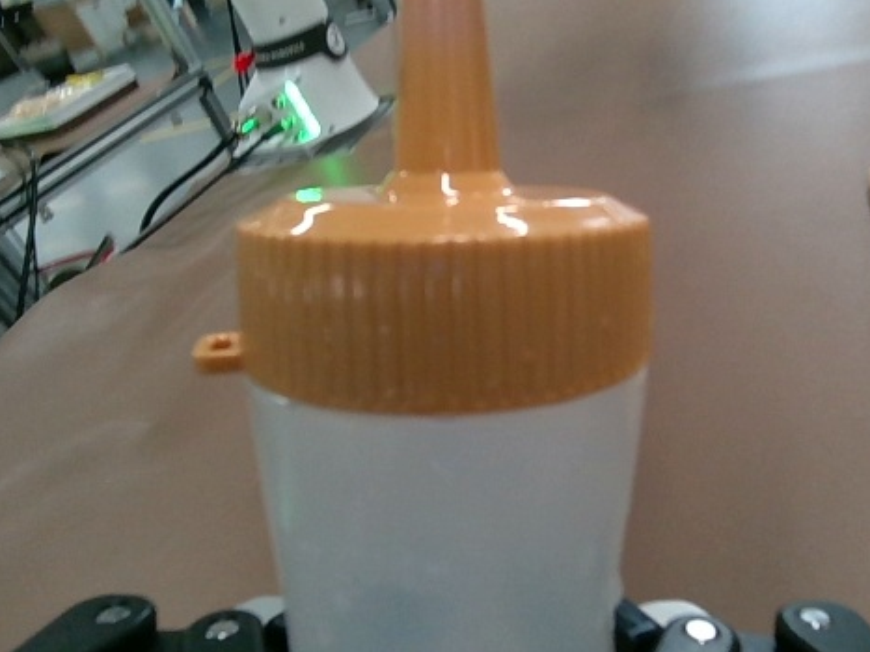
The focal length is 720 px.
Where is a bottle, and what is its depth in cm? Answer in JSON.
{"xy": [446, 466], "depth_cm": 7.3}
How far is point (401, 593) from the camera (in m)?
0.077
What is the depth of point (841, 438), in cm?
38.2
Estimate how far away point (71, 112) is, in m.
1.657
